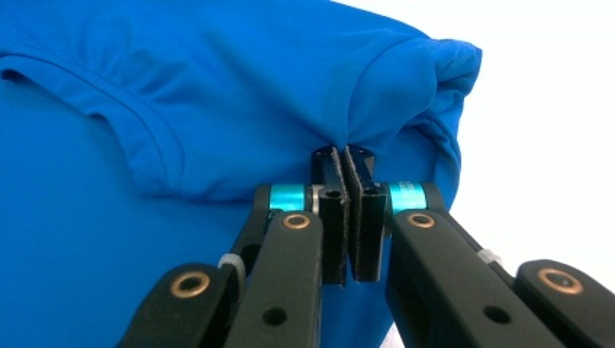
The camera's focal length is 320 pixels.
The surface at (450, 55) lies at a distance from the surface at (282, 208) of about 8 centimeters.
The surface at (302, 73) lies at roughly 14 centimeters from the camera.
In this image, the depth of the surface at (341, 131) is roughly 12 centimeters.
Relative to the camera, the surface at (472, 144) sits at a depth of 13 centimeters.
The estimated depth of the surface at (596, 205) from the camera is 12 centimeters.
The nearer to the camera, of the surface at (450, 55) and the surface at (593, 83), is the surface at (450, 55).
